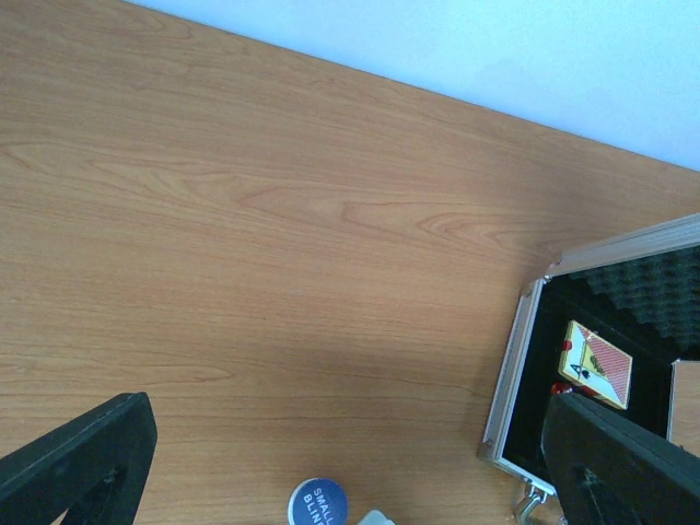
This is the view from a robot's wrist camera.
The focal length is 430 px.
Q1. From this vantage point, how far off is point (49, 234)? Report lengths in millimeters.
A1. 353

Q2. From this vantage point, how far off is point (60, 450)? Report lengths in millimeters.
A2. 66

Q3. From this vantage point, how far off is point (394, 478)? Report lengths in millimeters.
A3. 385

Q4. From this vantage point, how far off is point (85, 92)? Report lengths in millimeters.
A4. 404

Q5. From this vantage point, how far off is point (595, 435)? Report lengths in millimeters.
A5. 75

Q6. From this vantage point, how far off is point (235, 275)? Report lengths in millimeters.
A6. 395

